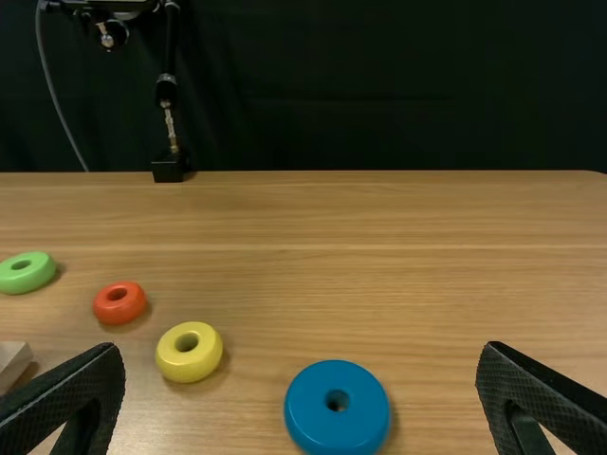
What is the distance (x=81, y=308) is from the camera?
13.39 inches

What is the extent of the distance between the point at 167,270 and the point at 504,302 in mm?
331

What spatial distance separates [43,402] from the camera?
0.221ft

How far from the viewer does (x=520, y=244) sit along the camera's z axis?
417mm

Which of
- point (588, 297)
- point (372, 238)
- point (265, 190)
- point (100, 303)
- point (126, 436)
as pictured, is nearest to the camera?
point (126, 436)

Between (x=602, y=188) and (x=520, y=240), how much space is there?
0.797 ft

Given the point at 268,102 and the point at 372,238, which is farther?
the point at 268,102

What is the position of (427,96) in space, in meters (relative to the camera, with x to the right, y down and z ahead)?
(0.235, -0.241, 0.664)

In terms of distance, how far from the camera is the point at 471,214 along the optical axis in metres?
0.477

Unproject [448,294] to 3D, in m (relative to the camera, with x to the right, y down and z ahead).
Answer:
(0.142, 0.062, 0.347)

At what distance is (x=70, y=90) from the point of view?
0.667m

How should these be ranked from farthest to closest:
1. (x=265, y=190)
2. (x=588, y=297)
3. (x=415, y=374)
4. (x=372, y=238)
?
1. (x=265, y=190)
2. (x=372, y=238)
3. (x=588, y=297)
4. (x=415, y=374)

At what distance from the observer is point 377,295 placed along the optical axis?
0.347 metres

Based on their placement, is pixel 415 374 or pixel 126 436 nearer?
pixel 126 436

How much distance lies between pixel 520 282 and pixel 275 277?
241 millimetres

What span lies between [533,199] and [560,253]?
0.140m

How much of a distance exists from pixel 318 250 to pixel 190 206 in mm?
209

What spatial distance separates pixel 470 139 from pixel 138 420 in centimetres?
69.9

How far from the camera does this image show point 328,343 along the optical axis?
0.298 metres

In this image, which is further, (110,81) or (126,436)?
(110,81)

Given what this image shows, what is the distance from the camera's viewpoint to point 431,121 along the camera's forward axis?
0.686 metres

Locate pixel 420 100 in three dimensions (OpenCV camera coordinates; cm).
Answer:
(22.4, -23.6, 66.7)

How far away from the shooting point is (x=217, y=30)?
2.055ft
